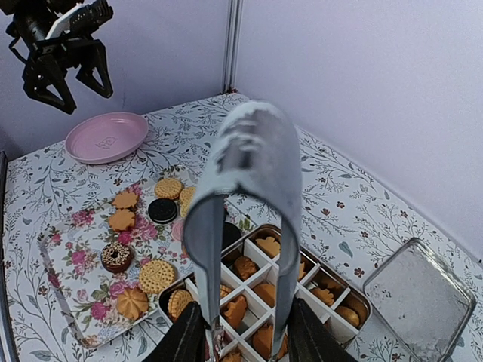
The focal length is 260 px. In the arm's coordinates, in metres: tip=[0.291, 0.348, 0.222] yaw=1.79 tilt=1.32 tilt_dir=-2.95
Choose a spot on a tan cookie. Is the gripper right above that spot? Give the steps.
Tan cookie: pixel (156, 275)
Where the gripper would land: below the picture
Offset right in the picture: about -0.092 m
Offset up in the picture: about 0.114 m
Picture right, in the arm's axes = (cos(yaw), sin(yaw)) = (cos(1.79), sin(1.79)) = (-0.217, 0.976)
Picture up, in the arm's axes = (-sin(yaw), cos(yaw)) = (-0.976, -0.217)
Move = offset right * picture right + offset up * picture up = -0.092 * (-0.217, 0.976) + 0.114 * (-0.976, -0.217) = (-0.091, -0.115) m
Target = tip + move = (0.291, 0.348) + (-0.091, -0.115) = (0.200, 0.233) m
Distance to move = sqrt((-0.091)^2 + (-0.115)^2) = 0.147 m
Lined up (within 0.02 m)? 0.147 >= 0.02, so no
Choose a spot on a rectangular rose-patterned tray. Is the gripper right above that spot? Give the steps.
Rectangular rose-patterned tray: pixel (71, 245)
Where the gripper would land: below the picture
Offset right in the picture: about -0.242 m
Offset up in the picture: about 0.147 m
Picture right, in the arm's axes = (cos(yaw), sin(yaw)) = (cos(1.79), sin(1.79)) = (-0.217, 0.976)
Picture up, in the arm's axes = (-sin(yaw), cos(yaw)) = (-0.976, -0.217)
Move = offset right * picture right + offset up * picture up = -0.242 * (-0.217, 0.976) + 0.147 * (-0.976, -0.217) = (-0.091, -0.268) m
Target = tip + move = (0.291, 0.348) + (-0.091, -0.268) = (0.200, 0.080) m
Distance to move = sqrt((-0.091)^2 + (-0.268)^2) = 0.283 m
Lined up (within 0.02 m)? 0.283 >= 0.02, so no
